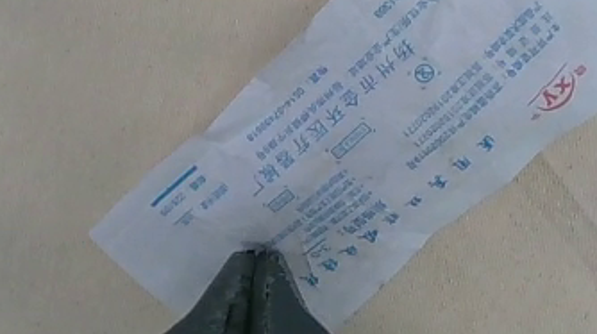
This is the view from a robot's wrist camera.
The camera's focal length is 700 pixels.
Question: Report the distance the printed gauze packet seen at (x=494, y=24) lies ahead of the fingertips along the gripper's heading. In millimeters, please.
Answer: Roughly 30 millimeters ahead of the tips.

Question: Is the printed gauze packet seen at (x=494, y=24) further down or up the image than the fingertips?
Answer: In the image, the printed gauze packet seen at (x=494, y=24) appears further up.

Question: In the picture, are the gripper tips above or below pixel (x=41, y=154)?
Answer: The gripper tips appear below pixel (x=41, y=154) in the picture.

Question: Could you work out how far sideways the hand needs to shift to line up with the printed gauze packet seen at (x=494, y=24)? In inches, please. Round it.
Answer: Roughly 2 inches right.

